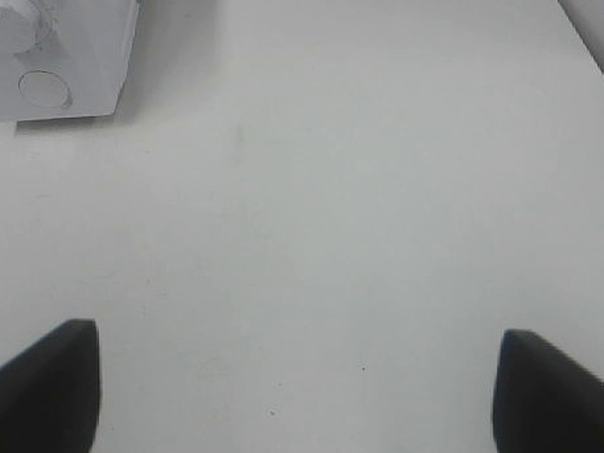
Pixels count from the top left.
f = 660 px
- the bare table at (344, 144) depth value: 50.5cm.
